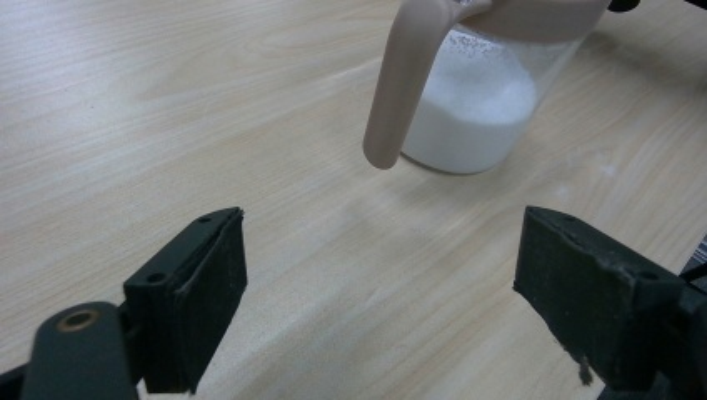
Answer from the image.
Relative to the camera, is the spot at pixel column 636, row 115 nearer than the spot at pixel column 484, row 150? Answer yes or no.
no

What's the depth of the spot at pixel column 366, row 367 in this frame? A rough figure will do.
approx. 129 millimeters

camera distance: the spot at pixel column 74, row 102 less than the spot at pixel column 209, row 265? Answer yes or no.
no

From the camera's point of view, is the spot at pixel column 264, row 284 more than 230 millimeters away? Answer yes or no.
no

distance the spot at pixel column 74, row 102 and the spot at pixel column 366, row 367
A rough figure will do.
approx. 198 millimeters

Find the distance between the spot at pixel column 172, row 214 and the camera. A rough figure will do.
approx. 157 millimeters

